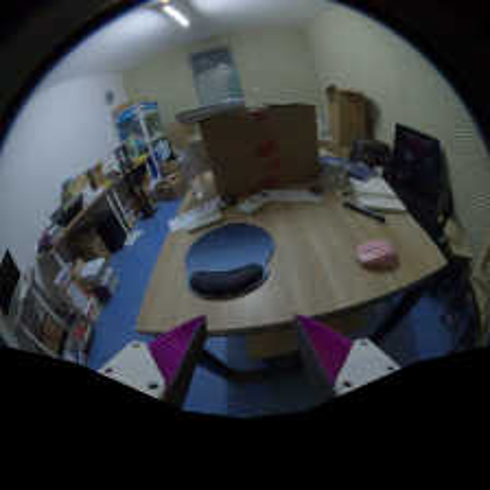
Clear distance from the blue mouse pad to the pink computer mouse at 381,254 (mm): 194 mm
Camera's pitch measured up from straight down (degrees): 50°
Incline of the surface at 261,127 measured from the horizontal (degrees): 88°
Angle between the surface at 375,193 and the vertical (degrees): 89°
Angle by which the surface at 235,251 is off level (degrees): 1°
